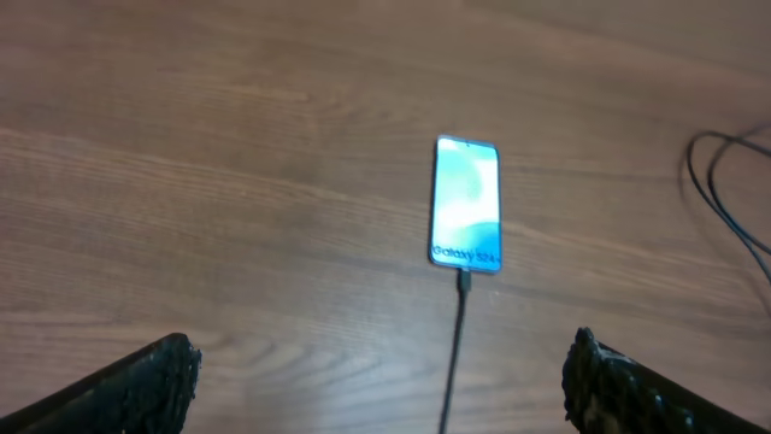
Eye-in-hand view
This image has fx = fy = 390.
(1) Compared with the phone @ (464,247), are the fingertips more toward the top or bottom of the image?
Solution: bottom
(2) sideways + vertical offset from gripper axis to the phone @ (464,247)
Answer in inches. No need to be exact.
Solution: 3 inches right; 5 inches down
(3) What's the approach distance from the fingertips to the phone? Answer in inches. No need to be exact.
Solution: about 11 inches
